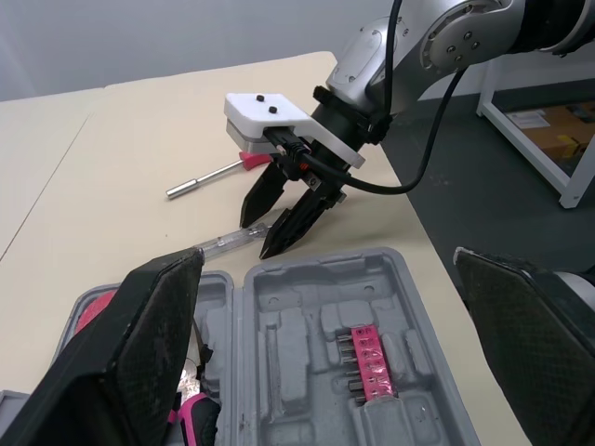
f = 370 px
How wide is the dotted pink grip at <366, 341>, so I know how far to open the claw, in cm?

1.6

